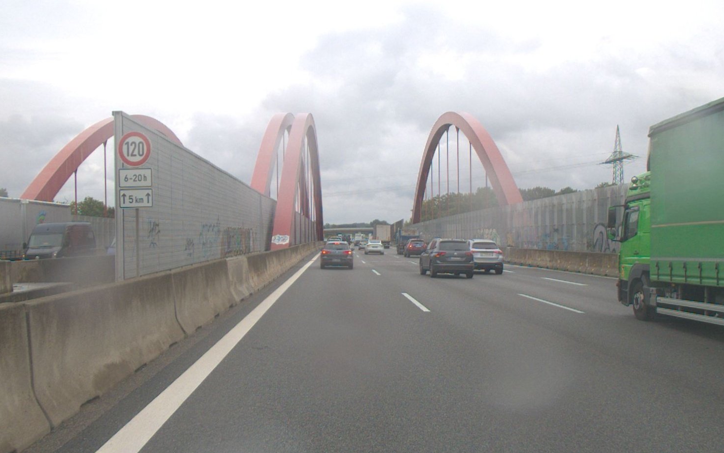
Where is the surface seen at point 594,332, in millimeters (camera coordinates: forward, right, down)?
(13893, 4043, 1758)

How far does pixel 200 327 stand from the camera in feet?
43.8

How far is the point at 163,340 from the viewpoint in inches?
422

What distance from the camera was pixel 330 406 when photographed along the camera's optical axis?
7320 millimetres

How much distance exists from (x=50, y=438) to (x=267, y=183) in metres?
64.3

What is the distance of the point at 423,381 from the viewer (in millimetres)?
8851

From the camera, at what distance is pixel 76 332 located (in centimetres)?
731

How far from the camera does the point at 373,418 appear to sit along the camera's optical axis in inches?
272

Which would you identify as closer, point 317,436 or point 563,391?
point 317,436

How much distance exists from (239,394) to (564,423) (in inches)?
124

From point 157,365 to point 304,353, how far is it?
2052 mm

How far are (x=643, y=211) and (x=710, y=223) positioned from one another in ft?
11.0

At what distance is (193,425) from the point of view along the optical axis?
663 centimetres

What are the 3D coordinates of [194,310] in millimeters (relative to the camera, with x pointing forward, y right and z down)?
(13483, -2844, 1362)

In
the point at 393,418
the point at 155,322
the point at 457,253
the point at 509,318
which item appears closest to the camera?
the point at 393,418

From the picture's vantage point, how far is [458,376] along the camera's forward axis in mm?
9034

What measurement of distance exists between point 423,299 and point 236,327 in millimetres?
7612

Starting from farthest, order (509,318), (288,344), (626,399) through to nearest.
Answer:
(509,318), (288,344), (626,399)

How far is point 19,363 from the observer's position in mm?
6032

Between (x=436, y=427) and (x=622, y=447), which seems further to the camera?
(x=436, y=427)

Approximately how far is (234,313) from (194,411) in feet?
31.1

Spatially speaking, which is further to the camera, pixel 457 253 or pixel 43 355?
pixel 457 253

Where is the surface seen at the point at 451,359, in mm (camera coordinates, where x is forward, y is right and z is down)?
(10365, 1162, 1655)
